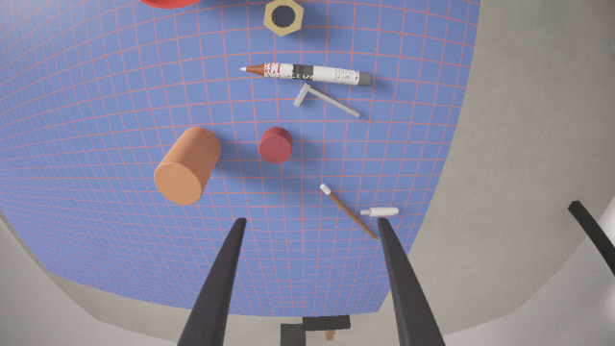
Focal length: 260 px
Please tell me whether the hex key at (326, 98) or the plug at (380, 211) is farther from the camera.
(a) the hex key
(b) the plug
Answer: b
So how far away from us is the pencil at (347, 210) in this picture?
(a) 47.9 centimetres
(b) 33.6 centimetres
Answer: b
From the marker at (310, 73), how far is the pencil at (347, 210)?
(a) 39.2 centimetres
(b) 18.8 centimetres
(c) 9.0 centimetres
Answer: b
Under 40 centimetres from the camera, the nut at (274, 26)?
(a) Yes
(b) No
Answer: a
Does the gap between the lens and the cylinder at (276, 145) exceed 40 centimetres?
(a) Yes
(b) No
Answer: b
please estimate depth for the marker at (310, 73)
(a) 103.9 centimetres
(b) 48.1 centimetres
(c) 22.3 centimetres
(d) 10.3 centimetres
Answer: c
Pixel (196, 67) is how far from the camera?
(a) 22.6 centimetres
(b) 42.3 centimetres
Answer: a
